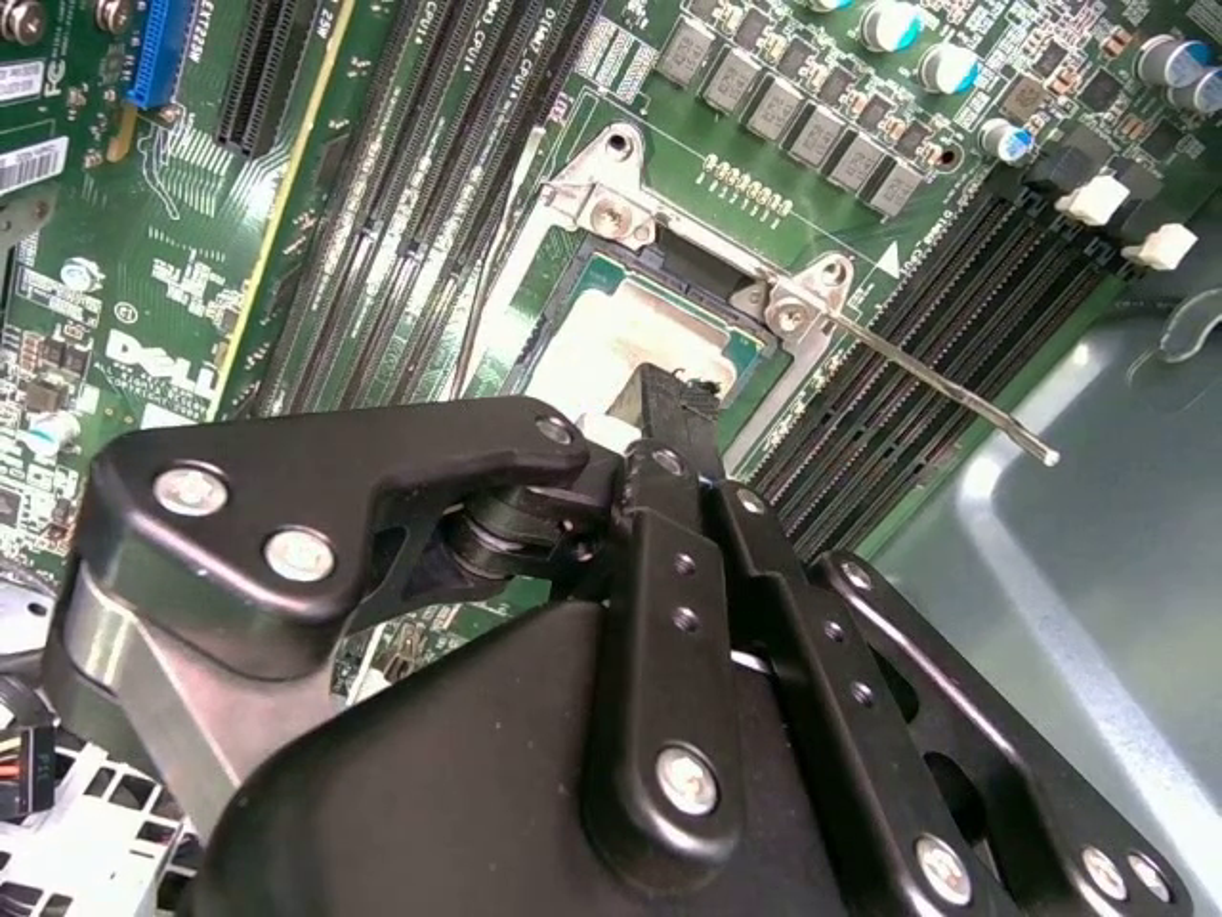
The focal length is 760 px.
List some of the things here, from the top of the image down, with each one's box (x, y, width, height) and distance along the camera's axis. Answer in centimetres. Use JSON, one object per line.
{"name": "blue connector slot", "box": [128, 0, 67, 109], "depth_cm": 13.8}
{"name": "green computer motherboard", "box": [0, 0, 1222, 585], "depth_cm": 16.2}
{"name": "black RAM slot", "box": [216, 0, 101, 157], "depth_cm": 14.2}
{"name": "green circuit board", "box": [0, 0, 1222, 581], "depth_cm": 16.9}
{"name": "black expansion slot", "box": [390, 0, 213, 403], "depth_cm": 14.6}
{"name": "black expansion slot", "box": [294, 0, 220, 411], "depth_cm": 14.5}
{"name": "black expansion slot", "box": [256, 0, 198, 416], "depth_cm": 14.4}
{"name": "cylindrical capacitor", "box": [1136, 34, 75, 56], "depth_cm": 14.2}
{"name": "cylindrical capacitor", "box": [918, 42, 62, 52], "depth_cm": 14.2}
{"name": "cylindrical capacitor", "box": [980, 118, 55, 46], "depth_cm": 14.9}
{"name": "black expansion slot", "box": [754, 180, 355, 382], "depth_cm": 16.9}
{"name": "cylindrical capacitor", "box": [21, 411, 59, 47], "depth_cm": 18.7}

